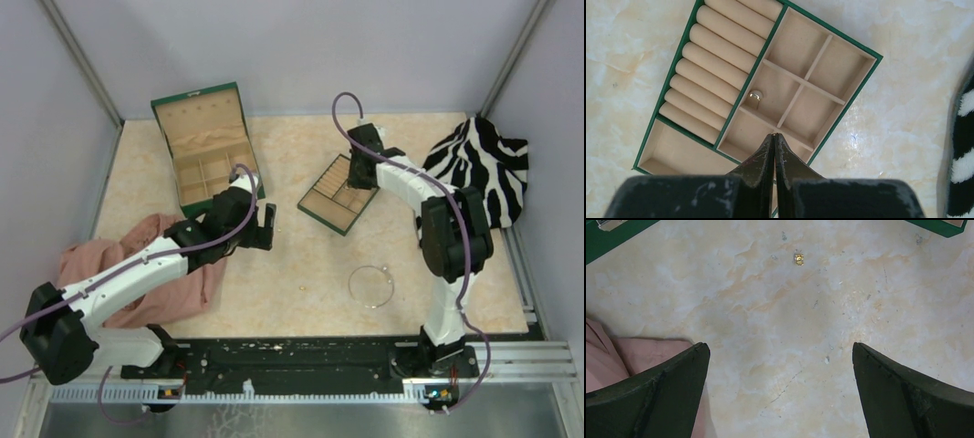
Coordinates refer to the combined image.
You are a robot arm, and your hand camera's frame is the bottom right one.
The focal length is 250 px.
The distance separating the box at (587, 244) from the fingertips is 21.5 cm.
